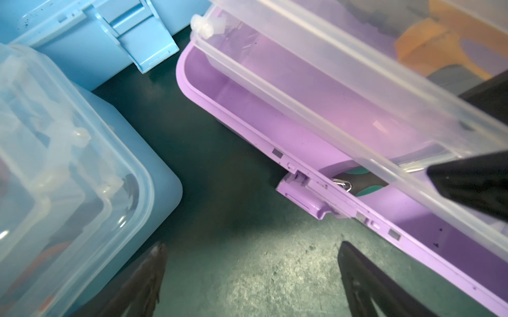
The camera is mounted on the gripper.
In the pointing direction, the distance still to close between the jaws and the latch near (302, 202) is 6cm.
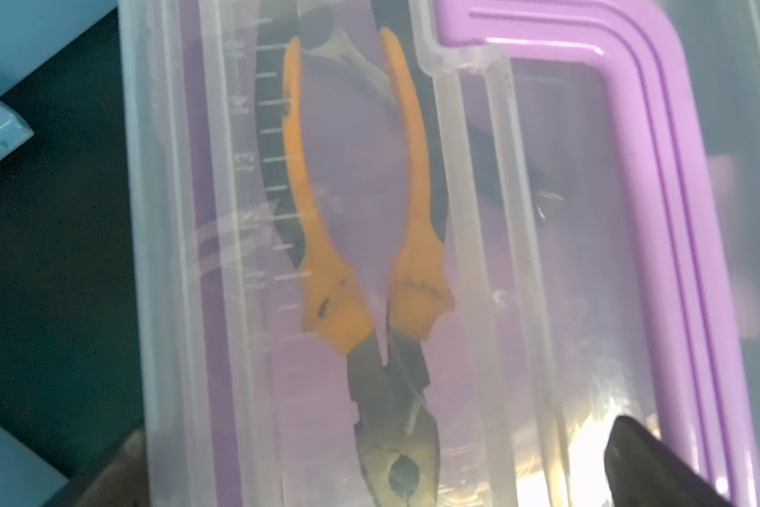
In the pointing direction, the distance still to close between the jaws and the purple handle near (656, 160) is 3cm.
